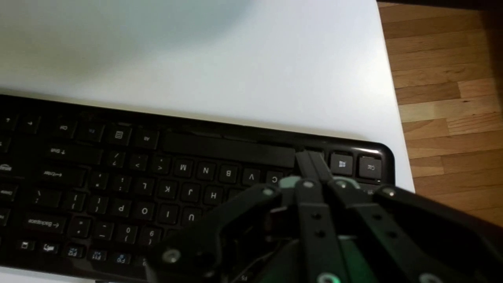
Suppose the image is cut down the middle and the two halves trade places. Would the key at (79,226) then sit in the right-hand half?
yes
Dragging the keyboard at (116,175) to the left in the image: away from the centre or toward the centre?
away from the centre
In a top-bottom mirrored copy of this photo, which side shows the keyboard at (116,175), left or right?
left
